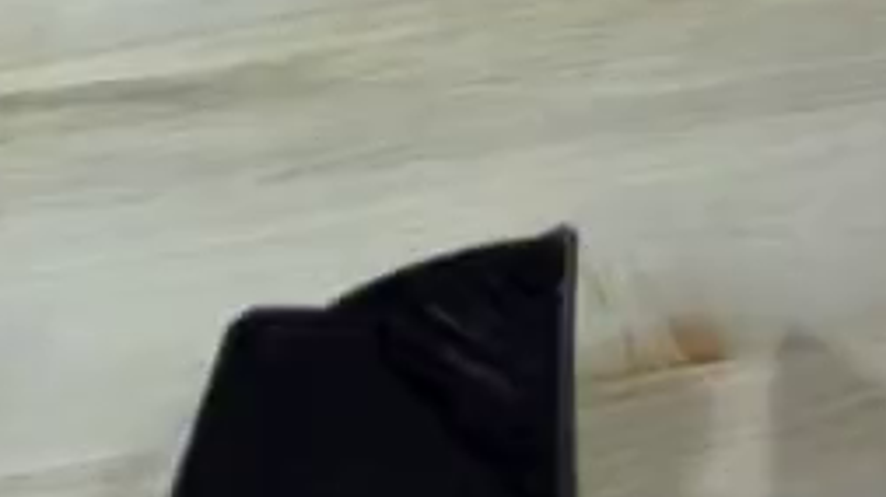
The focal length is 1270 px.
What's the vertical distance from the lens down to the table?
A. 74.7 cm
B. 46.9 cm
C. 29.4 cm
B. 46.9 cm
